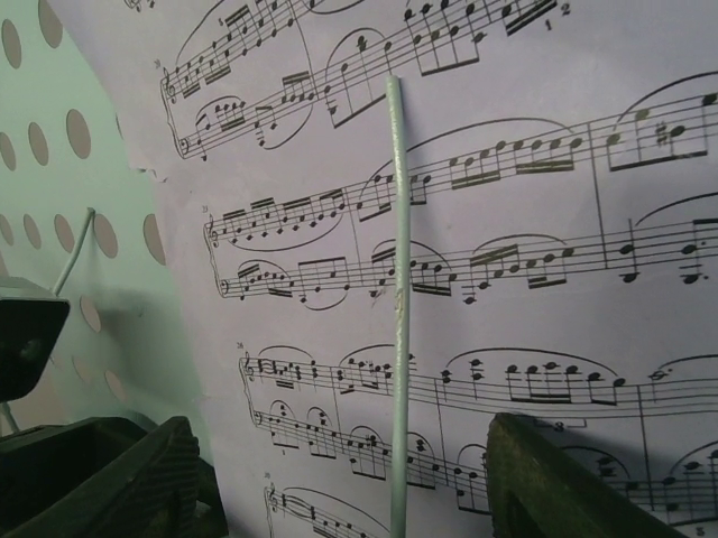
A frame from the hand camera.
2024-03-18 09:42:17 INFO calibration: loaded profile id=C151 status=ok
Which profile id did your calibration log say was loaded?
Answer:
The log says profile C151 was loaded.
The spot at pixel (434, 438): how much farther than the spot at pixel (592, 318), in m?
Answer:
0.025 metres
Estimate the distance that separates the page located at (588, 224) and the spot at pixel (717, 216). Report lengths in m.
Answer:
0.018 metres
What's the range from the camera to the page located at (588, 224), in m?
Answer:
0.086 metres
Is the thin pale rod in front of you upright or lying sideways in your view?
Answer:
The thin pale rod looks upright in my view.
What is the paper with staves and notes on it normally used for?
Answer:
Reading music while playing
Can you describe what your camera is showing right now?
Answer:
I see printed sheet music with a thin pale green rod in front of it, a pale green surface with round holes to the left, and dark gripper parts along the lower edge.
